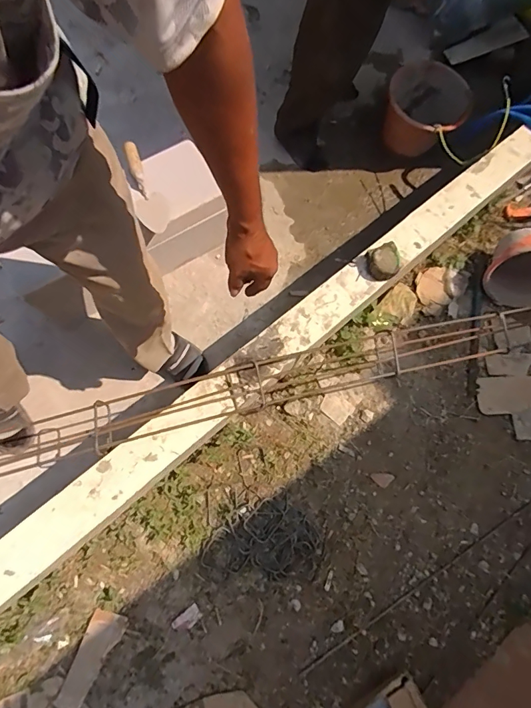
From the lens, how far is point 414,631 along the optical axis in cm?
104.8

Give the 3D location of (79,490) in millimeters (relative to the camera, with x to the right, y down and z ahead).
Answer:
(-358, 262, 801)

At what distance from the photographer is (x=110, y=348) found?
4.132 ft

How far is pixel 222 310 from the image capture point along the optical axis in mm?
1338

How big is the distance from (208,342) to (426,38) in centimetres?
147.1

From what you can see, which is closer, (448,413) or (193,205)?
(193,205)

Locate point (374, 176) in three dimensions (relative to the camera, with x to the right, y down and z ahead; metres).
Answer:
(0.390, -0.632, 1.485)

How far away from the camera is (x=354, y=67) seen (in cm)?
112.7

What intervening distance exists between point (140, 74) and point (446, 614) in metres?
1.900

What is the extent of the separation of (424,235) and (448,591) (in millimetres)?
925

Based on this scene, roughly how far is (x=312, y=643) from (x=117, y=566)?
51.8cm

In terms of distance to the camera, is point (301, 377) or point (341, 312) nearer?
point (341, 312)

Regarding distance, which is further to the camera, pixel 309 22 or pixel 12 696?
pixel 309 22

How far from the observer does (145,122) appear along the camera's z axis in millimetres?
1505

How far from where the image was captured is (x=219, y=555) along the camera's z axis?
42.04 inches

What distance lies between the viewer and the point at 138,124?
1.507 m

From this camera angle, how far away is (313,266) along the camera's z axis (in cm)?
139.4

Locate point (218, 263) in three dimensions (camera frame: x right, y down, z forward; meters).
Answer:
(-0.155, -0.299, 1.373)

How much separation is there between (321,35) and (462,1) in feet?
2.678

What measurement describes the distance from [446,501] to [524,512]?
231 mm

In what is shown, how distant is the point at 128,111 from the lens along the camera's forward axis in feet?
4.897
